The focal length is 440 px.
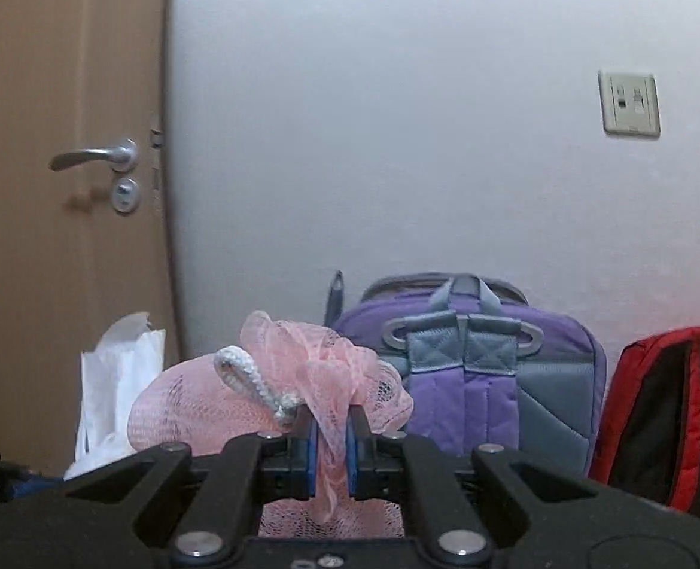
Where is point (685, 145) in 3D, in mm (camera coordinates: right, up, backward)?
(433, 185, -435)

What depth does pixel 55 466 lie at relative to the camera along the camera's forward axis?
28.48 inches

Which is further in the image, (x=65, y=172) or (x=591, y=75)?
(x=65, y=172)

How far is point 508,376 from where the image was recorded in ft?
1.213

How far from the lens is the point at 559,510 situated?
0.060 metres

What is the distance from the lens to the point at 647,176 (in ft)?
1.521

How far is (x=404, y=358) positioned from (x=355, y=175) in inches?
11.32

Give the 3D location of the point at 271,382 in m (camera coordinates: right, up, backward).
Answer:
(-0.024, -0.030, -0.134)

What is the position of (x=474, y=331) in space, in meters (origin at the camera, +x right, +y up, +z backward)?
(0.109, -0.040, -0.378)

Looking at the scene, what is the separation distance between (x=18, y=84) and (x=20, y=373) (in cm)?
54.5

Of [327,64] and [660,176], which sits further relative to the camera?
[327,64]

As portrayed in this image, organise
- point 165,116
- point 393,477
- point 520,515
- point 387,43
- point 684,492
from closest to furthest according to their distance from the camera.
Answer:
1. point 520,515
2. point 393,477
3. point 684,492
4. point 387,43
5. point 165,116

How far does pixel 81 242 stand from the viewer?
0.622 m

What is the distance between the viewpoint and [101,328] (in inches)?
25.57

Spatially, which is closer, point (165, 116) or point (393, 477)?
point (393, 477)

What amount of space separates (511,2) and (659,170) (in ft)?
0.945

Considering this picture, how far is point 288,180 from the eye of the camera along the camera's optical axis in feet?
2.051

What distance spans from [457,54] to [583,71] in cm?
16.5

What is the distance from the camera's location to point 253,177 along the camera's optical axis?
2.103 feet

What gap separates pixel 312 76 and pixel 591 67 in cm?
37.9

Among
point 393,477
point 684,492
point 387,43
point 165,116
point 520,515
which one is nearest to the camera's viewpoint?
point 520,515

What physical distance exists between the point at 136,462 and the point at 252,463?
0.024 meters

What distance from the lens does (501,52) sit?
49.8cm
